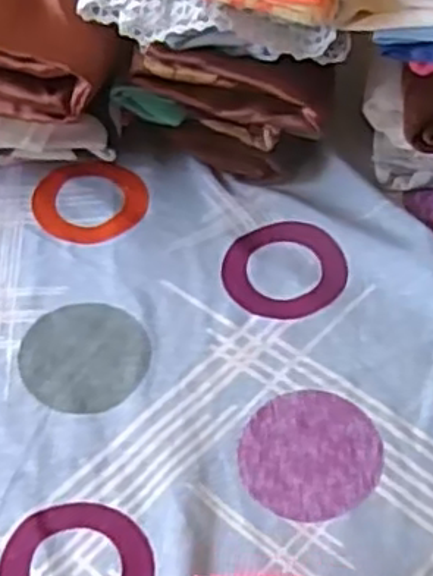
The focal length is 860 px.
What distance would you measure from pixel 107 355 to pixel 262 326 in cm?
11.4

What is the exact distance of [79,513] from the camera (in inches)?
22.34

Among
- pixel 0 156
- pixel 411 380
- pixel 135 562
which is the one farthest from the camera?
pixel 0 156

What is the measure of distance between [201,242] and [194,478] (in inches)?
7.67

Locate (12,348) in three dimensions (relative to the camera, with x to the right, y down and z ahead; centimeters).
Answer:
(-14.8, 4.4, 64.4)

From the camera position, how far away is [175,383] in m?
0.616

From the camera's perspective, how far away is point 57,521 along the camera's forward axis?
56.5 cm

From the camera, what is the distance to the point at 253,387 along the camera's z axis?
0.610 m

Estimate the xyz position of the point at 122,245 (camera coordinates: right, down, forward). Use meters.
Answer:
(-0.074, -0.034, 0.692)

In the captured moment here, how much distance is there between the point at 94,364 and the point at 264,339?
124 millimetres

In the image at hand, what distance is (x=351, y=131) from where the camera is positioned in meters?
0.720

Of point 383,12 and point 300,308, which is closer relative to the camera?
point 383,12

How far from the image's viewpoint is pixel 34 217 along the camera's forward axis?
71.3 cm

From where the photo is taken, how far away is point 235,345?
0.629m

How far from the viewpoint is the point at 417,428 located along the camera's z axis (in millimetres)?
582

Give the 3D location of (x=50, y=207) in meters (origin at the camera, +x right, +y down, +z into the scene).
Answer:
(-0.135, -0.067, 0.717)

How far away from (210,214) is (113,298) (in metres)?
0.106

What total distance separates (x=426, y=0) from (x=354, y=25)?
2.04 inches

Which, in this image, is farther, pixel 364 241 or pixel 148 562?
pixel 364 241

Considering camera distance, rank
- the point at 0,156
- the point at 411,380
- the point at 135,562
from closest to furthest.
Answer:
1. the point at 135,562
2. the point at 411,380
3. the point at 0,156

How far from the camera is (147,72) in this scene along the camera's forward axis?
61.2 centimetres

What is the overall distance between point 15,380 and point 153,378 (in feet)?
0.323

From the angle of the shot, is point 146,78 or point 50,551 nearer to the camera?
point 50,551
